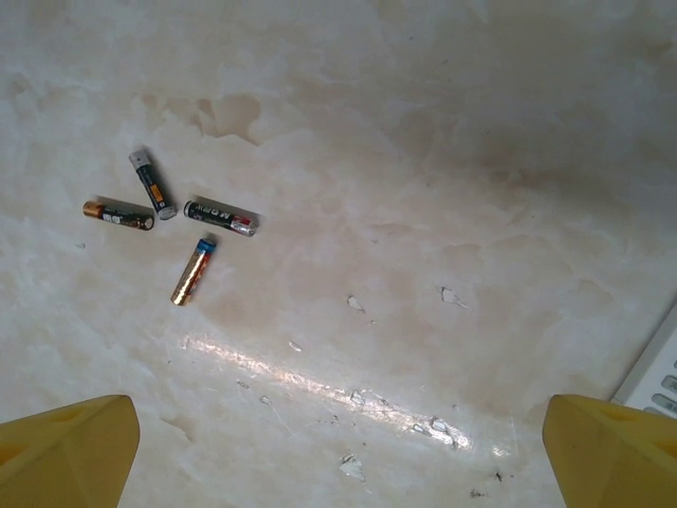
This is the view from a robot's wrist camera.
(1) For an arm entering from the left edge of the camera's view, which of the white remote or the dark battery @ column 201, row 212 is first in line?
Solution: The dark battery.
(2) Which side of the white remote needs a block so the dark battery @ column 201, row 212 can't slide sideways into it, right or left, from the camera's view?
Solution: Left.
